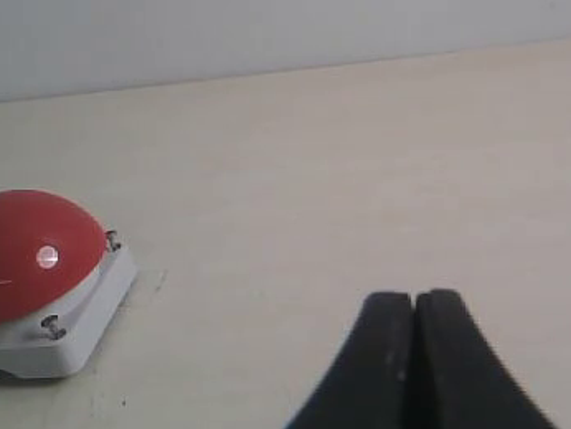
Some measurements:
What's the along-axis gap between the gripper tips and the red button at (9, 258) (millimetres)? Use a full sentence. The axial distance from the jaws to the red button at (9, 258) is 242 mm.
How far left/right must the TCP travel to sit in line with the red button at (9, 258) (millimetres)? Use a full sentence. I need to move sideways to line up with the red button at (9, 258), and the move is 185 mm left.
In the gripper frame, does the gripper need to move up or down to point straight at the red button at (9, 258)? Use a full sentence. For pointing at the red button at (9, 258), the required vertical shift in gripper coordinates is down.
